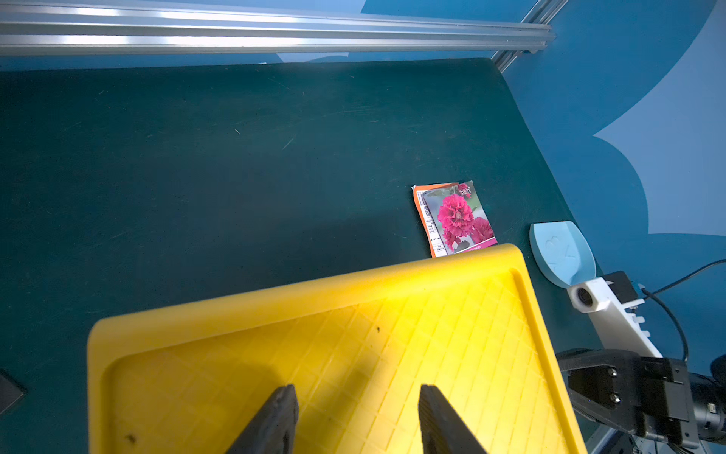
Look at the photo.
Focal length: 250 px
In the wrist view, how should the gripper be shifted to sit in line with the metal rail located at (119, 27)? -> 9.4 inches to the left; 6.0 inches up
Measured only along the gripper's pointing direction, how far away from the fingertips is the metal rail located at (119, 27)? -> About 10.0 inches
